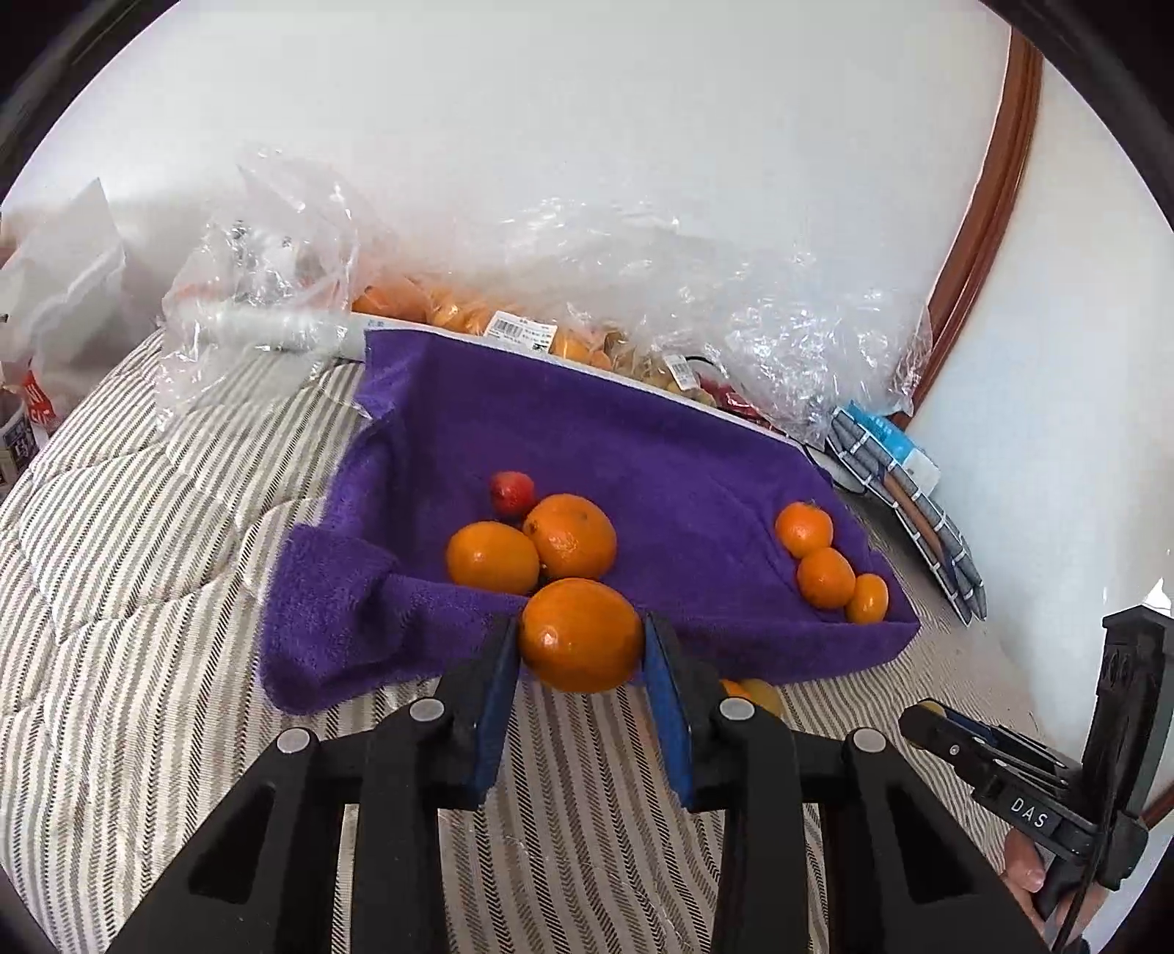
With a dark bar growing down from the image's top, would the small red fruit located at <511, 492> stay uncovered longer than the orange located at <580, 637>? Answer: No
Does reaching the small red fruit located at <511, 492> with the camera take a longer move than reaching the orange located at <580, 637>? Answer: Yes
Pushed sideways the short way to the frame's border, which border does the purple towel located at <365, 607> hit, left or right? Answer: Left
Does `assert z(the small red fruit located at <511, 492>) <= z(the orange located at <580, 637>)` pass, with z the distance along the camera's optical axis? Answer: No
